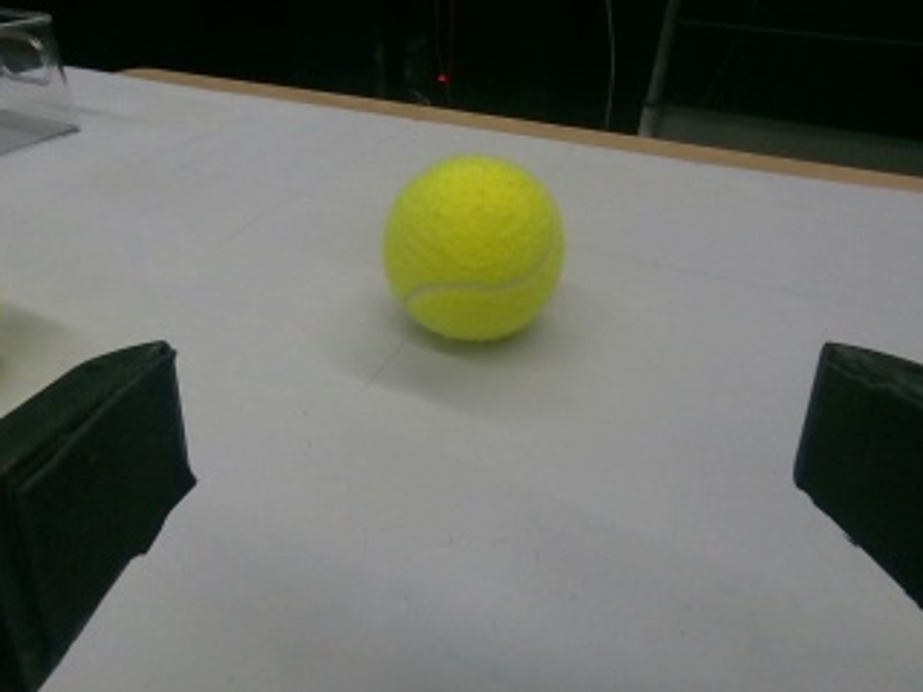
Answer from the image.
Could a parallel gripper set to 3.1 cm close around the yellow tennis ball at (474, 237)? No
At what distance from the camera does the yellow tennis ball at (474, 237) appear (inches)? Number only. 7.9
